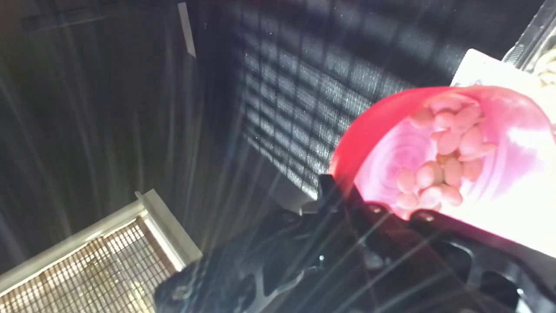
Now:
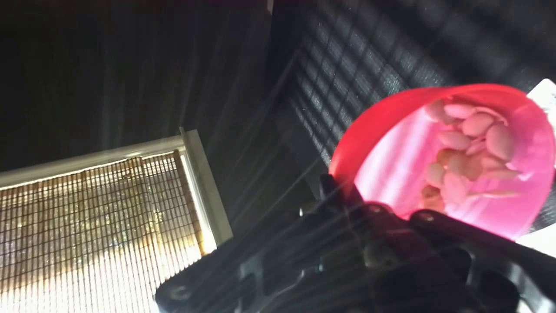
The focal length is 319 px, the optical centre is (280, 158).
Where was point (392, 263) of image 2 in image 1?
on the gripper
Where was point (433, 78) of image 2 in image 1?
[370, 75]
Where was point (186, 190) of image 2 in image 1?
[161, 253]
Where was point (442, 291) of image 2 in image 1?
on the gripper
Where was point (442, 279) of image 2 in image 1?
on the gripper
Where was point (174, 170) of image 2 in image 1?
[142, 238]
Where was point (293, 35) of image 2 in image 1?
[224, 71]
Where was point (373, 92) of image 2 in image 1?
[318, 103]
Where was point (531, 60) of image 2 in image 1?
[452, 37]
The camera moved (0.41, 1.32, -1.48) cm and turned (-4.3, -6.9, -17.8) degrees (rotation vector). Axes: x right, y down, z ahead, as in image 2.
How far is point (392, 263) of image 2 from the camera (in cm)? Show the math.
Match in image 1: it moves with the camera, so can't triangulate
Depth ≈ 9.4 cm
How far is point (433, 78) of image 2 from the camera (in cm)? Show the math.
Match in image 1: (370, 75)
Lens distortion: small
With the camera's turn undone = (370, 75) rotated by (4.3, 6.9, 17.8) degrees = (442, 85)
Shift in x = 442 − 433 = 9 px, too small to triangulate
Depth ≈ 41.8 cm
